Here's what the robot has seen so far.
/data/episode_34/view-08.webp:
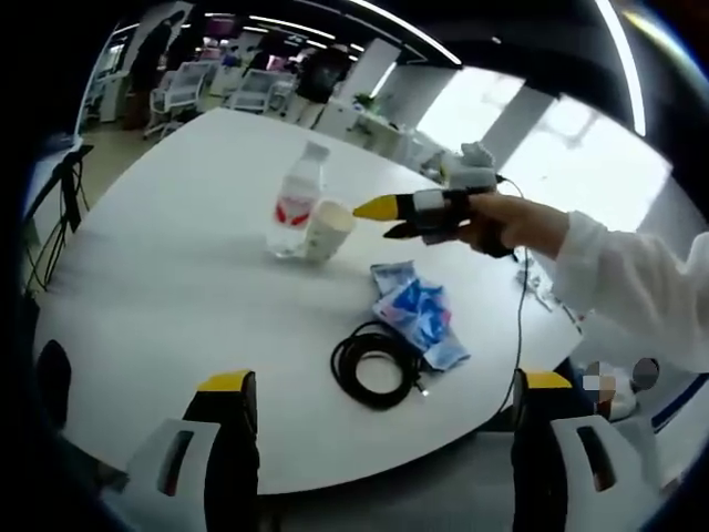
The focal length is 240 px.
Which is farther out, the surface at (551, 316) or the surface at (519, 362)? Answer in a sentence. Measured from the camera, the farther of the surface at (551, 316) and the surface at (519, 362) is the surface at (551, 316).
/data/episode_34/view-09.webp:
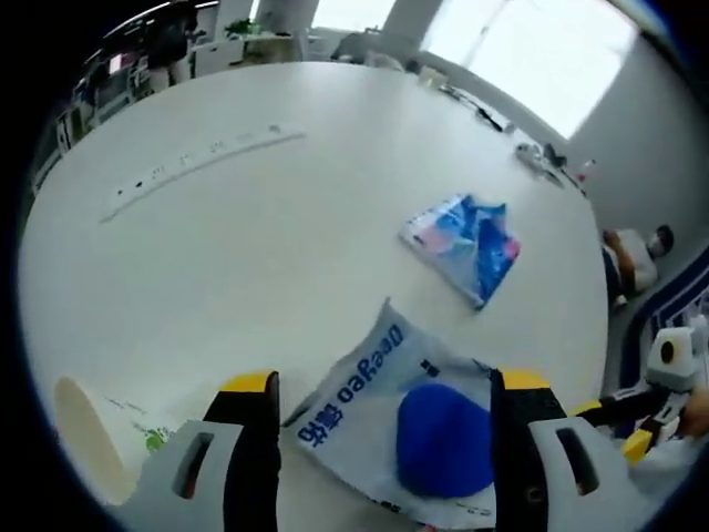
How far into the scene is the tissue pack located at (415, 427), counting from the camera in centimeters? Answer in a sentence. The range from the camera to the tissue pack located at (415, 427) is 12.4 centimeters.
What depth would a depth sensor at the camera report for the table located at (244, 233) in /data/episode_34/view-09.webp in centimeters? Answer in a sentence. The camera is separated from the table located at (244, 233) in /data/episode_34/view-09.webp by 16.9 centimeters.
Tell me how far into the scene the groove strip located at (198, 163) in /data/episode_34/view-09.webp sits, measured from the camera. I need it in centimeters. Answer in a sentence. Looking through the camera, the groove strip located at (198, 163) in /data/episode_34/view-09.webp is about 19.1 centimeters away.
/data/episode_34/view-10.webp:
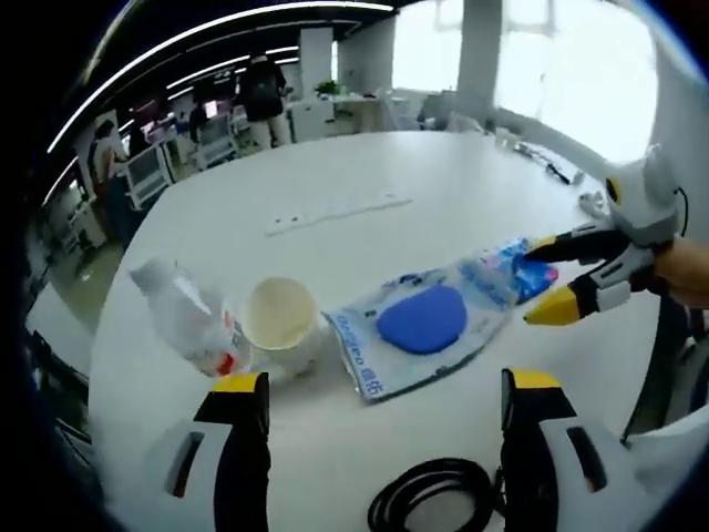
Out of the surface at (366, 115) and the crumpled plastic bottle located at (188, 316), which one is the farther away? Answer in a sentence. In this photo, of the surface at (366, 115) and the crumpled plastic bottle located at (188, 316), the more distant one is the surface at (366, 115).
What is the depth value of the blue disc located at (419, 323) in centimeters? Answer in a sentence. The blue disc located at (419, 323) has a depth from the camera of 25.5 centimeters.
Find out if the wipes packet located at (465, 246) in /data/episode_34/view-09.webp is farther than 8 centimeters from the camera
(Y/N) Y.
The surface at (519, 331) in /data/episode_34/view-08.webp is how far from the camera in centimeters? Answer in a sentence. The image puts the surface at (519, 331) in /data/episode_34/view-08.webp at a depth of 58.0 centimeters.
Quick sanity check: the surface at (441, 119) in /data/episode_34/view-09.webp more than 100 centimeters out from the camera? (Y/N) N.
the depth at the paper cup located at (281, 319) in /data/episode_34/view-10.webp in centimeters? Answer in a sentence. The estimated depth of the paper cup located at (281, 319) in /data/episode_34/view-10.webp from the camera is 18.7 centimeters.
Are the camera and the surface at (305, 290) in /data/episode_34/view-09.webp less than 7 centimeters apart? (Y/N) N.
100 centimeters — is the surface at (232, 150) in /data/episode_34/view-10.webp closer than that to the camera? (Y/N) N.
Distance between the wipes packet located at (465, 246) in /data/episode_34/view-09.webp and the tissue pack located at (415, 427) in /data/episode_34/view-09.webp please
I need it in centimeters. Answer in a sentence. The segment joining the wipes packet located at (465, 246) in /data/episode_34/view-09.webp and the tissue pack located at (415, 427) in /data/episode_34/view-09.webp has a length of 14.0 centimeters.
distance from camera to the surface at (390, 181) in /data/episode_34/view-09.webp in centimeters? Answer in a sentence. The camera sees the surface at (390, 181) in /data/episode_34/view-09.webp at a depth of 26.1 centimeters.
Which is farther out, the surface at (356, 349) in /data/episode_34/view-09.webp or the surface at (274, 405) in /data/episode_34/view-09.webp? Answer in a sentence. Between the surface at (356, 349) in /data/episode_34/view-09.webp and the surface at (274, 405) in /data/episode_34/view-09.webp, the more distant from the lens is the surface at (356, 349) in /data/episode_34/view-09.webp.
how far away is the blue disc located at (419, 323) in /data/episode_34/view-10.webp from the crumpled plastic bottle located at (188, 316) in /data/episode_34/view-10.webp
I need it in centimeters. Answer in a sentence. The actual distance between the crumpled plastic bottle located at (188, 316) in /data/episode_34/view-10.webp and the blue disc located at (419, 323) in /data/episode_34/view-10.webp is close to 22.1 centimeters.
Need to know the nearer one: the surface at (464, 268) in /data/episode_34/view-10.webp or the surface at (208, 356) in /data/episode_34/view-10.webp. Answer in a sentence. Measured from the camera, the closer of the surface at (464, 268) in /data/episode_34/view-10.webp and the surface at (208, 356) in /data/episode_34/view-10.webp is the surface at (208, 356) in /data/episode_34/view-10.webp.
